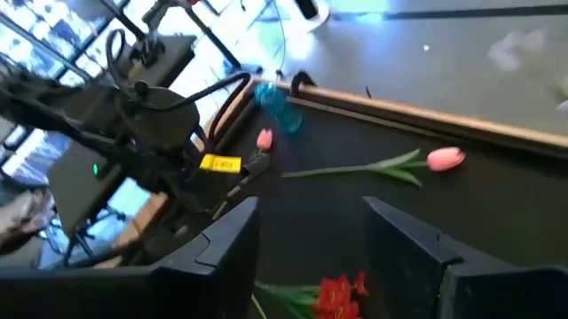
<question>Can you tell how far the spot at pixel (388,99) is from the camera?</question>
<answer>1.71 m.</answer>
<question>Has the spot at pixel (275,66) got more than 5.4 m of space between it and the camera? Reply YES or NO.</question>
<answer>NO.</answer>
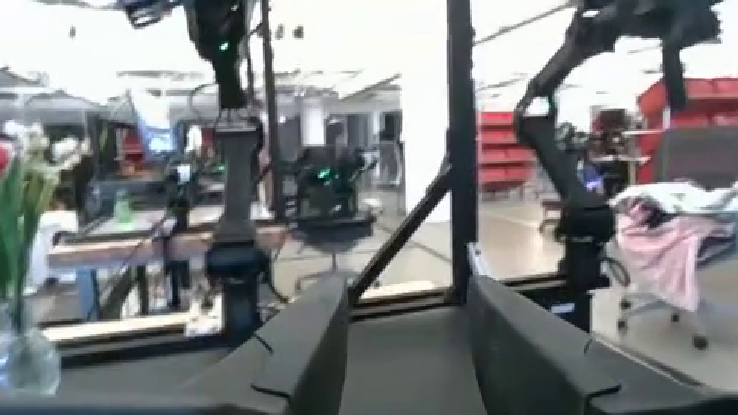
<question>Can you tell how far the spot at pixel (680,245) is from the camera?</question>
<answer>2.50 m.</answer>
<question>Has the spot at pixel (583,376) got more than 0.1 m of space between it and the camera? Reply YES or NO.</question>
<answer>NO.</answer>
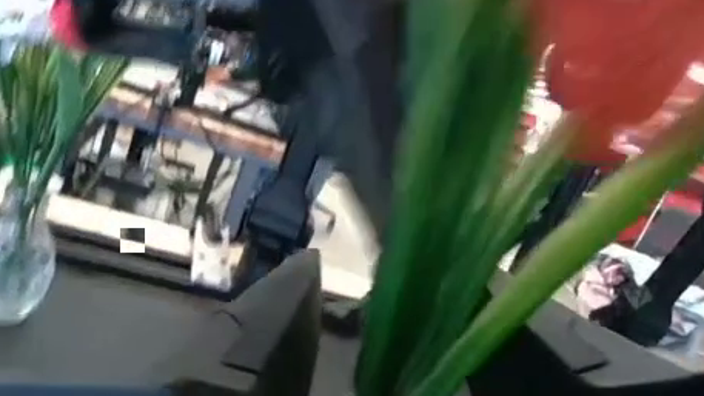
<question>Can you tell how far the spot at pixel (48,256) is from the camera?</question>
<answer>0.46 m.</answer>
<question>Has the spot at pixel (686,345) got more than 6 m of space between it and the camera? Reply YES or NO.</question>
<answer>NO.</answer>
